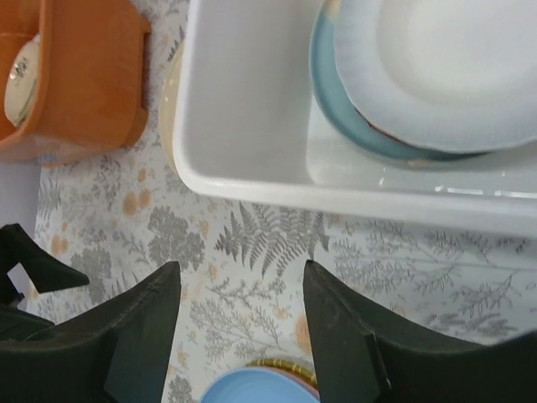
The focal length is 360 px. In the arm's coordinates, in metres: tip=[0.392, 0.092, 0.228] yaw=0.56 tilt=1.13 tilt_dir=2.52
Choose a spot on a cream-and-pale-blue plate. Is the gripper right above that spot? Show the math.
Cream-and-pale-blue plate: at (339, 110)
Going straight down, the gripper lands at: (398, 266)
Error right in the image: about -0.024 m
Error up in the image: about 0.129 m
Image right, in the arm's axes = (cos(yaw), sin(yaw)) = (cos(0.56), sin(0.56)) = (0.847, 0.531)
Image up, in the arm's axes = (-sin(yaw), cos(yaw)) = (-0.531, 0.847)
Move = error right * image right + error up * image up = -0.024 * (0.847, 0.531) + 0.129 * (-0.531, 0.847) = (-0.089, 0.097) m
Target = tip + move = (0.392, 0.092) + (-0.089, 0.097) = (0.303, 0.189) m
Length of the move = sqrt((-0.089)^2 + 0.097^2) = 0.132 m
Lined up (within 0.02 m)? 0.132 >= 0.02, so no
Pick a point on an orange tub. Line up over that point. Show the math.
Orange tub: at (87, 111)
Going straight down, the gripper lands at: (398, 266)
Error right in the image: about -0.360 m
Error up in the image: about 0.207 m
Image right, in the arm's axes = (cos(yaw), sin(yaw)) = (cos(0.56), sin(0.56)) = (0.847, 0.531)
Image up, in the arm's axes = (-sin(yaw), cos(yaw)) = (-0.531, 0.847)
Move = error right * image right + error up * image up = -0.360 * (0.847, 0.531) + 0.207 * (-0.531, 0.847) = (-0.415, -0.016) m
Target = tip + move = (0.392, 0.092) + (-0.415, -0.016) = (-0.023, 0.076) m
Length of the move = sqrt((-0.415)^2 + (-0.016)^2) = 0.415 m
Lined up to begin with (within 0.02 m)? 0.415 >= 0.02, so no
